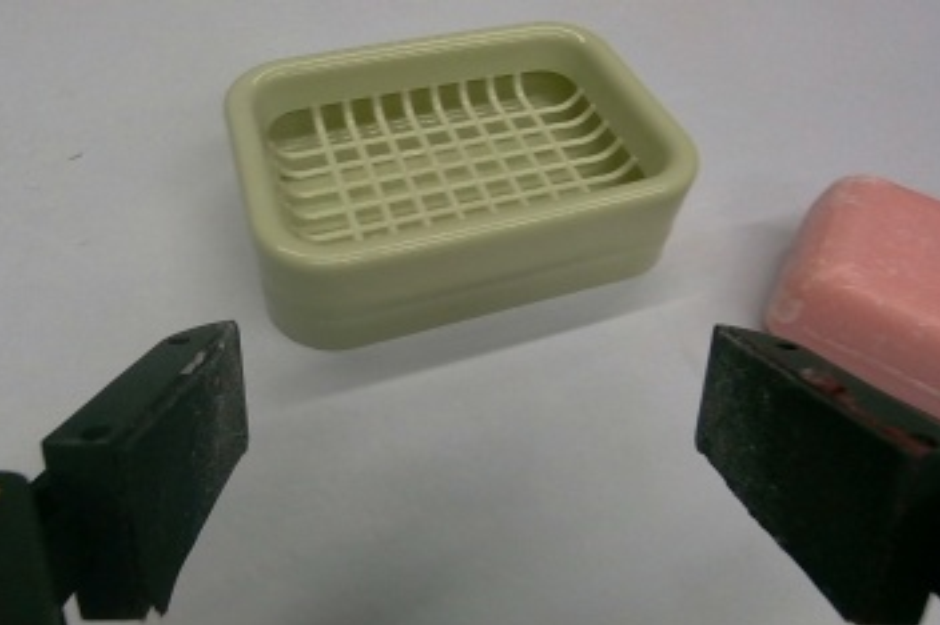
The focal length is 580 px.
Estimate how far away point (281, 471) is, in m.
0.14
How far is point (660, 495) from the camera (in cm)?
13.8
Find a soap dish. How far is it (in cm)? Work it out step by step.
Pixel: (457, 182)
Edge pixels: (250, 218), (675, 123)
Size in pixels = √((675 − 250)² + (218 − 123)²) = 435 px
Physical size ≈ 12.0 cm
Distance from the camera = focal length × physical size / size in pixels = 580 × 12.0 / 435 = 16.0 cm
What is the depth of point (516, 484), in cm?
13.8
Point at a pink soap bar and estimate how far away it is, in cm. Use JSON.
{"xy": [898, 303], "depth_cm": 13.7}
